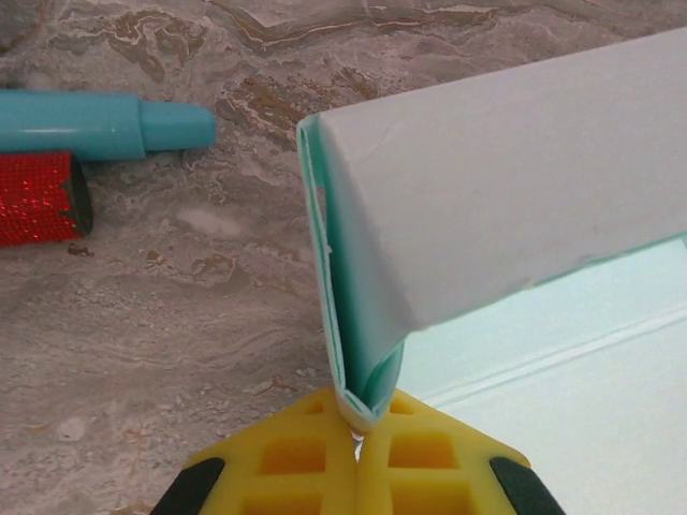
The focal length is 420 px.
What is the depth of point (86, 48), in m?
0.234
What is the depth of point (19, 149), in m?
0.186
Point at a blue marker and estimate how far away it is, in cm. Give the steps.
Location: (97, 126)
Opposite edges: (106, 160), (108, 93)
Span in pixels = √((108 - 106)² + (160 - 93)²) = 67 px
Actual span ≈ 3.1 cm
Distance = focal length × actual span / span in pixels = 420 × 3.1 / 67 = 19.4 cm
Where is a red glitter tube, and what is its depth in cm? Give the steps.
Location: (46, 206)
Opposite edges: (42, 153), (47, 240)
Span in pixels = √((47 - 42)² + (240 - 153)²) = 87 px
Actual span ≈ 3.8 cm
Distance = focal length × actual span / span in pixels = 420 × 3.8 / 87 = 18.3 cm
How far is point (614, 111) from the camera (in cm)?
7.3
